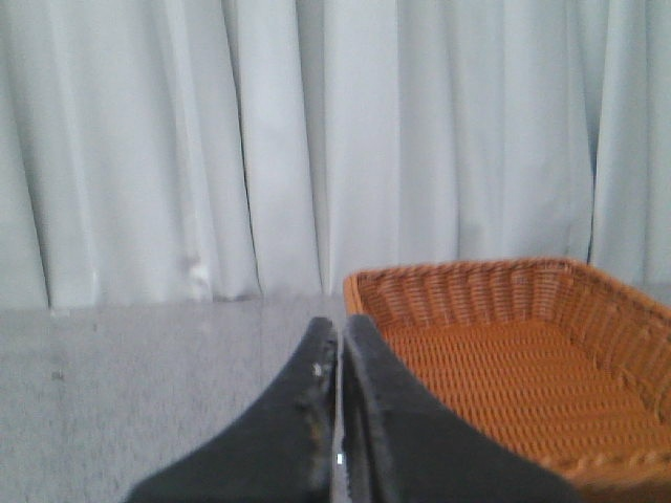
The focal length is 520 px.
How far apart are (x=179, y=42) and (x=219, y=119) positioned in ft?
0.32

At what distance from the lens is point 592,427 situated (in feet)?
1.13

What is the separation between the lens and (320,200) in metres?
0.68

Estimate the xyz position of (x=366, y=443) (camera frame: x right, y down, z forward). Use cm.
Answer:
(0.4, 3.0, 7.2)

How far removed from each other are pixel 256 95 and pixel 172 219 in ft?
0.64

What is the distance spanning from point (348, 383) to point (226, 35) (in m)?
0.62

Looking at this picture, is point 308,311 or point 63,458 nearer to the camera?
point 63,458

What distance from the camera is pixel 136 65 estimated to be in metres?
0.63

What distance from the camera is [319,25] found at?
2.096ft

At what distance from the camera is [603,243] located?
0.67 m

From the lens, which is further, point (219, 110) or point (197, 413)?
point (219, 110)

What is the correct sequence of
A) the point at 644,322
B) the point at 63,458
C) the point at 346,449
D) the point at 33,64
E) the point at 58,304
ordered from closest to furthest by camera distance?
the point at 346,449 → the point at 63,458 → the point at 644,322 → the point at 33,64 → the point at 58,304

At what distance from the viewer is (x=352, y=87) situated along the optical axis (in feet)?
2.08

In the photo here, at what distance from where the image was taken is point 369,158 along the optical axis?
0.65 m

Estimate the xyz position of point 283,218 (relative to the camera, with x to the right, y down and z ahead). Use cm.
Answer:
(-6.8, -1.5, 66.3)

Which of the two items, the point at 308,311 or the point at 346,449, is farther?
the point at 308,311

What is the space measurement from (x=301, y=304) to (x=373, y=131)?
0.779 ft

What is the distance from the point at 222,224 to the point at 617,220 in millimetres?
502

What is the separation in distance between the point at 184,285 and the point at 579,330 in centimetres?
48.2

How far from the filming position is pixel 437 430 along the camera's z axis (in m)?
0.07

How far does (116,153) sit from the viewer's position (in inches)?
26.05

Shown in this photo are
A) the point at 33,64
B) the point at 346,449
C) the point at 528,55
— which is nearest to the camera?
the point at 346,449

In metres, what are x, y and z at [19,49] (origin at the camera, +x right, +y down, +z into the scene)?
(-0.398, -0.227, 0.656)
